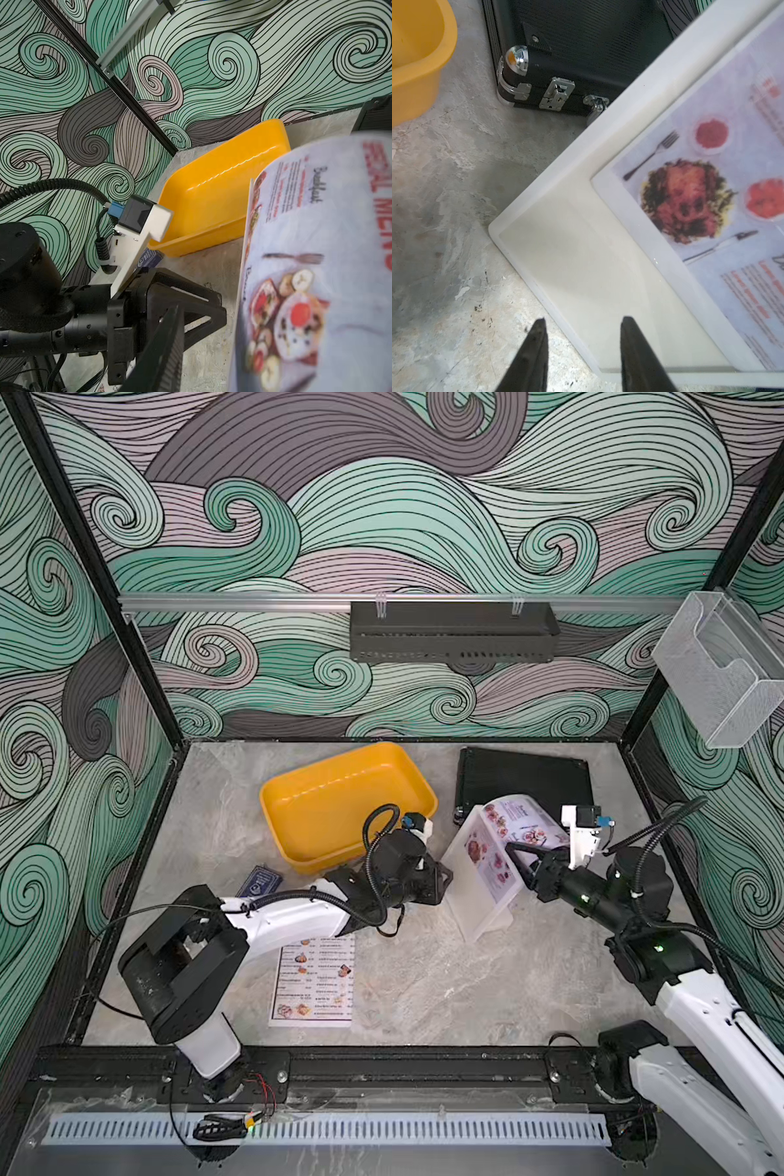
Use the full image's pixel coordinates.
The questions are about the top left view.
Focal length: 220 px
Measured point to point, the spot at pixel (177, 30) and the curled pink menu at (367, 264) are 668 mm apart.
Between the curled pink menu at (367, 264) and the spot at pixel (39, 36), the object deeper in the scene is the spot at pixel (39, 36).
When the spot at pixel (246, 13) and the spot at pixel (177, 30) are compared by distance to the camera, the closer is the spot at pixel (246, 13).
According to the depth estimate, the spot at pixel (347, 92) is 466 mm from the camera.
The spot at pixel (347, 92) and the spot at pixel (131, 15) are 569 mm apart.
